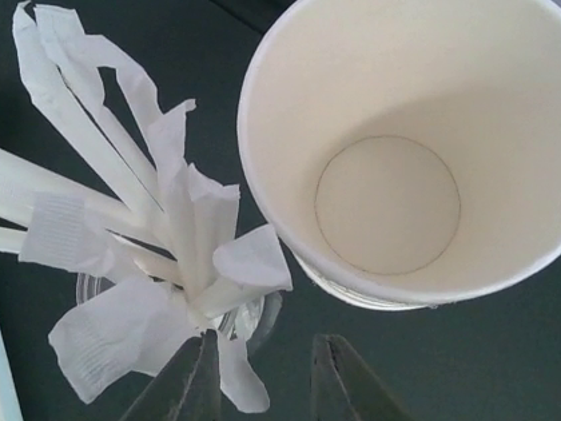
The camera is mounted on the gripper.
> What's the range from the camera to the point at <279, 318> in meters? Just the number.
0.313
> Which is nearer in depth, the point at <31, 42> or the point at <540, 412>?
point at <31, 42>
> Of the point at <148, 410> and the point at <434, 310>, which one is farther from the camera?
point at <434, 310>
> how far away is the point at <401, 167> from the camera in this shot
Measure in meters. Just the number.
0.227
> Can you measure the point at <540, 412> to the point at <401, 167> in meters? Just the number.
0.164
> How far back from the lens is the point at <239, 19> in meters? Just the number.
0.357
